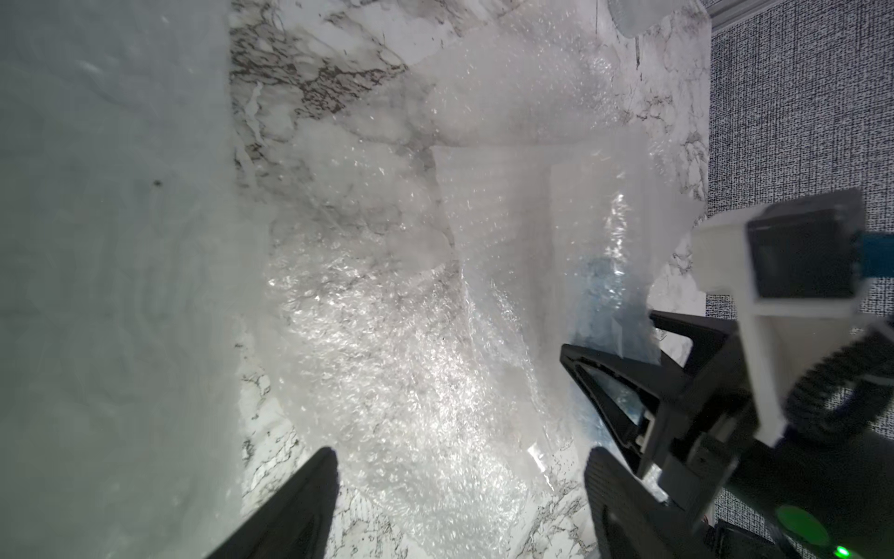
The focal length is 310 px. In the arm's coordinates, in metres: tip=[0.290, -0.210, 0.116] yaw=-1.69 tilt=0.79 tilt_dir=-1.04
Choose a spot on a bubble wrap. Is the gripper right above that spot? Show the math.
Bubble wrap: pixel (387, 347)
Spot straight below the gripper: (341, 377)
Offset right in the image: about 0.028 m
Offset up in the image: about 0.012 m
Image right, in the arm's axes = (cos(yaw), sin(yaw)) = (cos(-1.69), sin(-1.69)) = (-0.119, -0.993)
Image up, in the arm's axes = (-sin(yaw), cos(yaw)) = (0.993, -0.119)
Move = offset right * image right + offset up * image up = 0.028 * (-0.119, -0.993) + 0.012 * (0.993, -0.119) = (0.009, -0.029) m
New position = tip + move = (0.290, -0.210) + (0.009, -0.029) = (0.299, -0.239) m
Length of the move = sqrt(0.009^2 + (-0.029)^2) = 0.030 m
Lined up (within 0.02 m)? 0.030 >= 0.02, so no
